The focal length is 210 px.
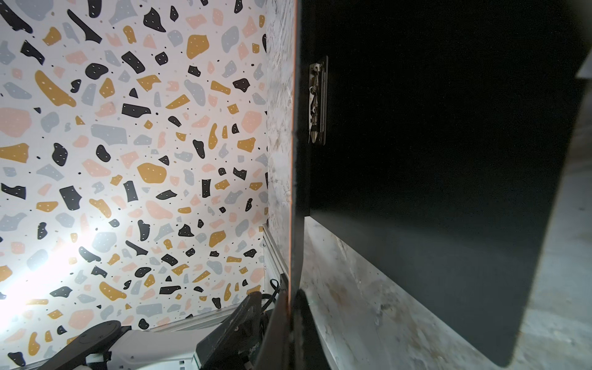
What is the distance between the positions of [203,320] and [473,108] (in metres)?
0.850

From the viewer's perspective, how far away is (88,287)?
57.3 centimetres

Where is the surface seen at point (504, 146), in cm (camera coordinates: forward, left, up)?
(10.5, -10.8, 1.7)

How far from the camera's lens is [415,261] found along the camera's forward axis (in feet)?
0.523

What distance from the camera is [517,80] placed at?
0.098 meters

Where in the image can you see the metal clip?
[317,102]

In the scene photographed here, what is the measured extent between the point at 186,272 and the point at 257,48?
2.150ft

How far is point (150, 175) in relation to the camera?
55.0cm

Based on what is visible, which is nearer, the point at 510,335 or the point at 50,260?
the point at 510,335

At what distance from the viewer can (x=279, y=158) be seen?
472mm

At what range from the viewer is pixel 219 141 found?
585mm

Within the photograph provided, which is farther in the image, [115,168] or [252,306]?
[115,168]

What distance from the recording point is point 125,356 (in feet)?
1.081

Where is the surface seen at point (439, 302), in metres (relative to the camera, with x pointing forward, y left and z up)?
(0.145, -0.103, -0.078)

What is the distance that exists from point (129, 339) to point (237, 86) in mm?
553

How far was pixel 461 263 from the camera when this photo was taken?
129mm

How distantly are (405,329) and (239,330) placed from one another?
161 millimetres

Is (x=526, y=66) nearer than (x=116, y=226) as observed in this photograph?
Yes
